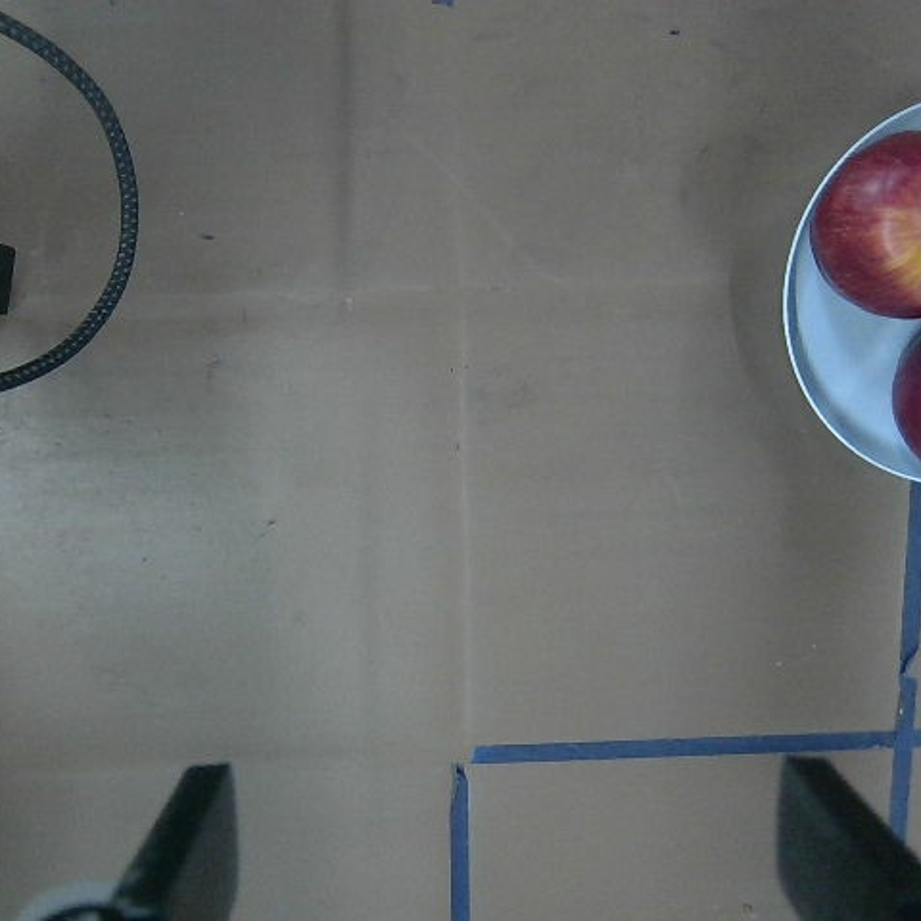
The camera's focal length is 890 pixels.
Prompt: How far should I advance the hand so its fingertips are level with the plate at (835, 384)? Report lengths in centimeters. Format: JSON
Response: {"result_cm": 29.2}

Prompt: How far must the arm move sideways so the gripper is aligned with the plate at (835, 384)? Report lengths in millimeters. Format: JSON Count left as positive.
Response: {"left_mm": -184}

